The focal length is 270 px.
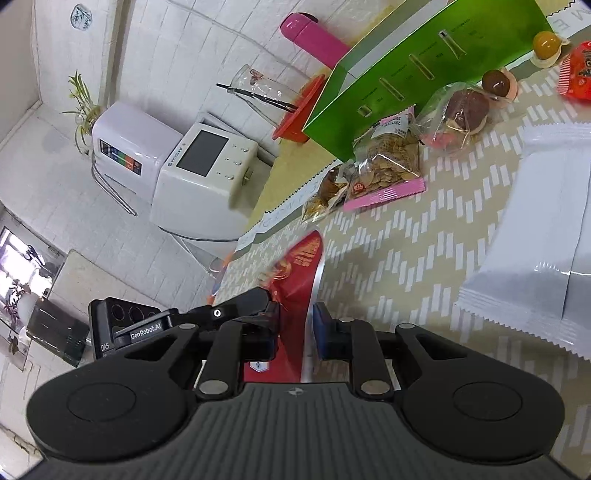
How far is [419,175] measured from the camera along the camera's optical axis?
18.8 cm

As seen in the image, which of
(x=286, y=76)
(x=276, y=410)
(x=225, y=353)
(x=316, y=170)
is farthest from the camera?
(x=286, y=76)

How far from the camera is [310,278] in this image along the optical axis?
14.6 centimetres

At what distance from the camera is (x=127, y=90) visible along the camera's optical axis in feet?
2.40

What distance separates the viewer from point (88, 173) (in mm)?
953

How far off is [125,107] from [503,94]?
93.7 centimetres

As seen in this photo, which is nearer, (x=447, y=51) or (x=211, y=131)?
(x=447, y=51)

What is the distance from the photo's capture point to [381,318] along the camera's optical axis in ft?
0.53

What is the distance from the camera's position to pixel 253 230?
0.55m

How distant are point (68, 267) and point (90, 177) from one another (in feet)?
1.37

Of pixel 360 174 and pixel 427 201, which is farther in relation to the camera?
pixel 360 174

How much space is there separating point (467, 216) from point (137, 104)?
41.34 inches

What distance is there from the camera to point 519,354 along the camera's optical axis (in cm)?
7.8

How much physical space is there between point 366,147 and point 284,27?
40.8 cm

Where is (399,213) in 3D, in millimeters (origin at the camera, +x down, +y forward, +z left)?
(-20, 197, -77)

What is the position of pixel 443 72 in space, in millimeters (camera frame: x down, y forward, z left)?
(-141, 178, -124)

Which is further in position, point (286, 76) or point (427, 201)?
point (286, 76)

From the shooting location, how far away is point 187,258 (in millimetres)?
1101

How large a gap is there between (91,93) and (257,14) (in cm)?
75.0

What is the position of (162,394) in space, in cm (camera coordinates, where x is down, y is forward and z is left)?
(3.5, 4.9, 3.0)

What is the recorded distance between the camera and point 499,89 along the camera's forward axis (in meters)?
0.14

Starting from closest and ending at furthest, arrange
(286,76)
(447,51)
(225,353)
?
(225,353), (447,51), (286,76)

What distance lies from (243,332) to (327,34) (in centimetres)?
55.5
